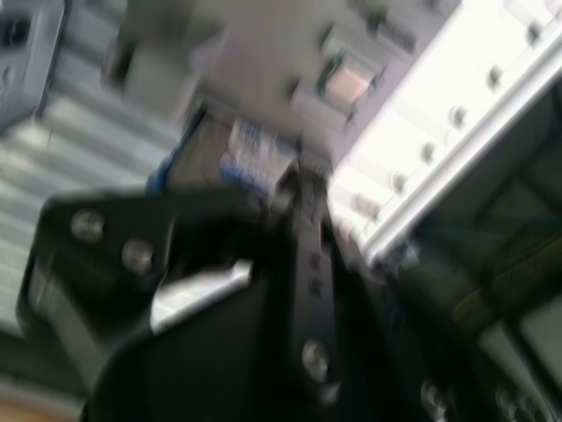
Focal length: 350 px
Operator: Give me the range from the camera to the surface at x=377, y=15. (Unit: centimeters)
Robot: 24.1cm
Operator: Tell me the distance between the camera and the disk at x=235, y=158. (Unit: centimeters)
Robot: 23.3cm
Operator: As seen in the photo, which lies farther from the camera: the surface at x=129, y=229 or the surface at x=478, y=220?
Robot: The surface at x=478, y=220
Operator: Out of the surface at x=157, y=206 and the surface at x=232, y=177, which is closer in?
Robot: The surface at x=157, y=206
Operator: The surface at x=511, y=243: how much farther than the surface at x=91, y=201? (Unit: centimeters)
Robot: 127.2cm
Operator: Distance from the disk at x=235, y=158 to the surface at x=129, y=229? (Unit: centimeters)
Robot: 16.0cm
